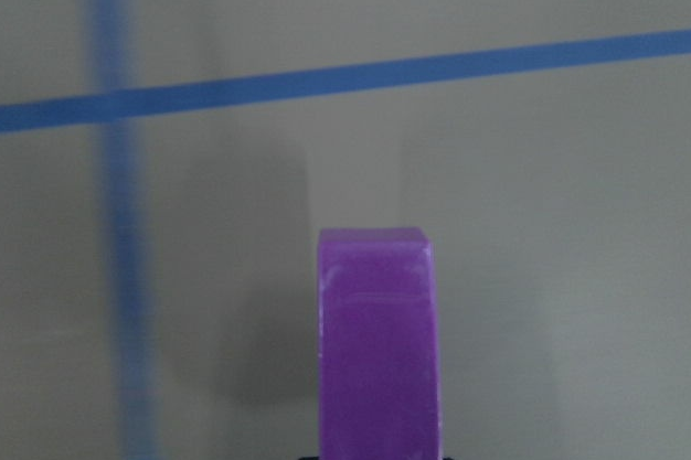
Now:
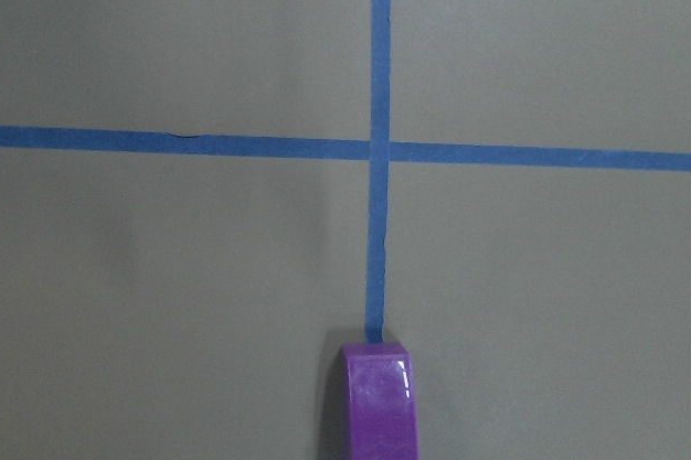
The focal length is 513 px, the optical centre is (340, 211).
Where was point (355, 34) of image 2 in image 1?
out of view
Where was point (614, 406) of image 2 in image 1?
out of view
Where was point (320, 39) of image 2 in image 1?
out of view
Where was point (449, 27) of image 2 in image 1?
out of view
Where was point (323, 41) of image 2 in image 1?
out of view
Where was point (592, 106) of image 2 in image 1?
out of view
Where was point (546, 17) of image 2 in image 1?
out of view
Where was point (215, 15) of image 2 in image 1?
out of view
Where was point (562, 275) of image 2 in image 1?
out of view
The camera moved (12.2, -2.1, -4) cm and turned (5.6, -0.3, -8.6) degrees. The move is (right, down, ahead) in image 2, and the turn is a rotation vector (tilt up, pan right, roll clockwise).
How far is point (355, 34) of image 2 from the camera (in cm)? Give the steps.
Same point in image 1: out of view, so can't triangulate
Estimated depth ~ 25.3 cm
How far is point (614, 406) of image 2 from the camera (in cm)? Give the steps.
Same point in image 1: out of view, so can't triangulate
Estimated depth ~ 27.6 cm
